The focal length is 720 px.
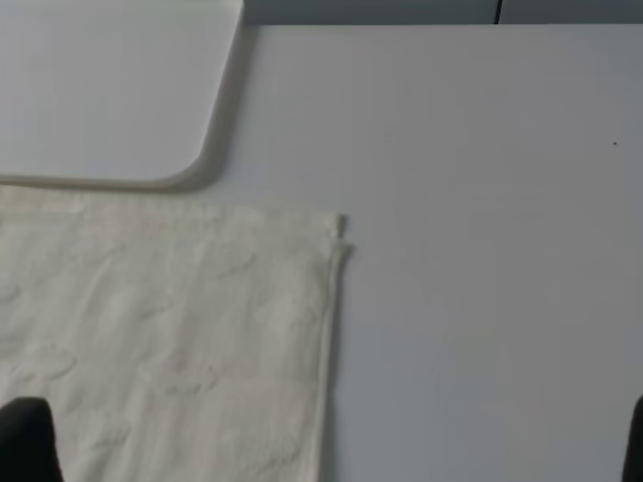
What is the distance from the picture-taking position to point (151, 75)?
0.60 m

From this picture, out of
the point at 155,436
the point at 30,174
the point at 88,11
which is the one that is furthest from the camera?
the point at 88,11

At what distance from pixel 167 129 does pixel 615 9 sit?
0.43 metres

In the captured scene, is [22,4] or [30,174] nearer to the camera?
[30,174]

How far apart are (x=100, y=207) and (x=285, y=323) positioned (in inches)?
6.53

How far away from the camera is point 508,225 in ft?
1.61

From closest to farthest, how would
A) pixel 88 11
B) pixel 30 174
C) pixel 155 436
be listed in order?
pixel 155 436 → pixel 30 174 → pixel 88 11

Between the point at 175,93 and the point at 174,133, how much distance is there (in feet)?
0.16

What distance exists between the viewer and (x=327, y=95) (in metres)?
0.59

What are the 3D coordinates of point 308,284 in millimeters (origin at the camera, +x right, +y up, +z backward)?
(-8, -28, -456)

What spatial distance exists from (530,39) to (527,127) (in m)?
0.12

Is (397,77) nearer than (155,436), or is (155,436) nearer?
(155,436)

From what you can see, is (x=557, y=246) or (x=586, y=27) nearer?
(x=557, y=246)

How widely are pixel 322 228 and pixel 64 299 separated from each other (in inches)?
6.71

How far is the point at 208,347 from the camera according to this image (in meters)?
0.43

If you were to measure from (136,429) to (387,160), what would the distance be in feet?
0.85

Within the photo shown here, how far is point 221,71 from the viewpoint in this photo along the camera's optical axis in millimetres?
602

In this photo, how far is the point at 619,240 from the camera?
1.578 ft

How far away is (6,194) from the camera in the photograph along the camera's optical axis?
1.687 ft

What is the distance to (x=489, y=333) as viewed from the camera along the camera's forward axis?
43.4 centimetres

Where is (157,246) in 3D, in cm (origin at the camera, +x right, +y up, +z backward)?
(-10.9, -0.4, -48.1)

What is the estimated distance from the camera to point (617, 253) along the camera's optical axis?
47.4 cm

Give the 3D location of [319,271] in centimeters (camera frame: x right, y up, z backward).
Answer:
(-0.2, -2.0, -46.3)
